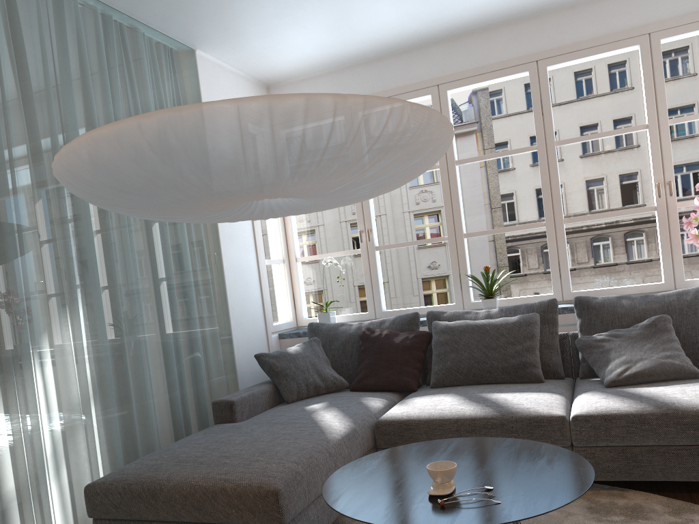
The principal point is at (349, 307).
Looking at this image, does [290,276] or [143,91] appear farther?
[290,276]

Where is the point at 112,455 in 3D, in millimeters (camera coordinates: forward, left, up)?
(3002, 1180, -737)

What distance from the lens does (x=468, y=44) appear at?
4.27 meters

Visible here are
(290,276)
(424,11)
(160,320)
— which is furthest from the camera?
(290,276)

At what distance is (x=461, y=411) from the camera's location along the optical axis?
3010 millimetres

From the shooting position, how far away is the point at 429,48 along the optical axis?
437 centimetres

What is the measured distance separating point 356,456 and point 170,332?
1.35 meters

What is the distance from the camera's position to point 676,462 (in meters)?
2.60

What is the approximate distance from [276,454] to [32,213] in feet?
5.03

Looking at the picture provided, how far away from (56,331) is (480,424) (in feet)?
6.66

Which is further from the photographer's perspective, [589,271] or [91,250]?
[589,271]

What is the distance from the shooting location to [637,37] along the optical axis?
3864mm

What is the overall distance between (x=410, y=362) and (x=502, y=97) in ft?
194

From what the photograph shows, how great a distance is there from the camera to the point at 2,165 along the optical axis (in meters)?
2.59

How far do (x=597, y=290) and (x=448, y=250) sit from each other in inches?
2258

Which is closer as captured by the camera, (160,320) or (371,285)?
(160,320)

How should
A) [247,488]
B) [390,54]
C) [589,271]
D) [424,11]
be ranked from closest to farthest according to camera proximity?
[247,488], [424,11], [390,54], [589,271]

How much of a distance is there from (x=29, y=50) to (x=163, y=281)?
1.32 metres

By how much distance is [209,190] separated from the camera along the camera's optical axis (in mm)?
1895

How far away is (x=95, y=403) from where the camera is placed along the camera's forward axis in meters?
2.94

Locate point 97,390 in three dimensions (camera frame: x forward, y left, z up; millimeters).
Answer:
(2958, 1232, -408)

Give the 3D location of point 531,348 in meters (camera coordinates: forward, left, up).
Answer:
(3.47, -1.04, -0.24)

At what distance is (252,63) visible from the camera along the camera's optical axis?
436cm
